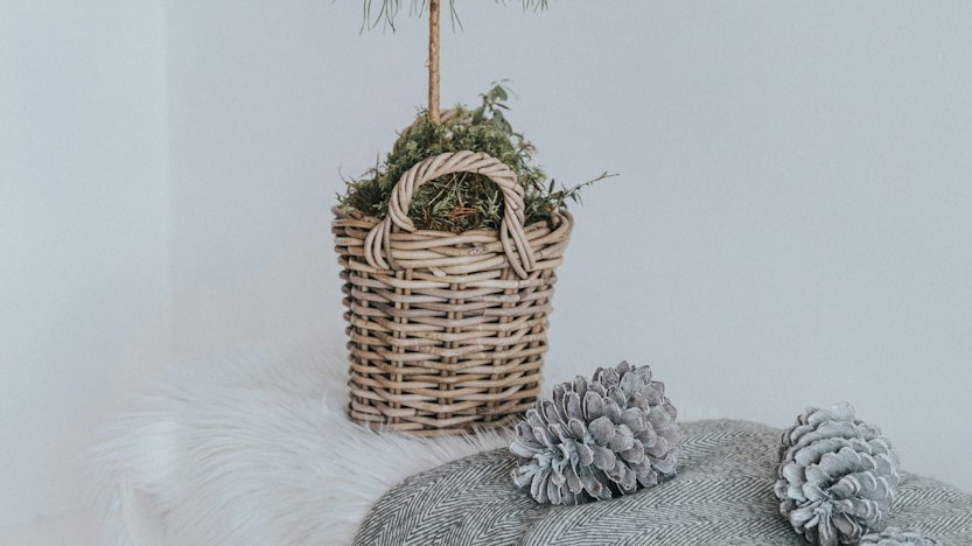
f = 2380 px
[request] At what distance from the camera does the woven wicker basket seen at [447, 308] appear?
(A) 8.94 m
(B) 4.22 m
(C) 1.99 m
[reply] (C) 1.99 m
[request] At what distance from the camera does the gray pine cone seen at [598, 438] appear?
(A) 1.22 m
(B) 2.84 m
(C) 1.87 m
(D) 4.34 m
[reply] (C) 1.87 m
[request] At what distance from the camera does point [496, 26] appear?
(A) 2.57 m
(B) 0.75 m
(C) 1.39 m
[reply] (A) 2.57 m
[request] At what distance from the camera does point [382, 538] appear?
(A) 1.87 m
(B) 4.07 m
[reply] (A) 1.87 m
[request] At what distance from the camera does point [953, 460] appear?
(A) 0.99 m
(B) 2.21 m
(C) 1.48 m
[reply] (B) 2.21 m
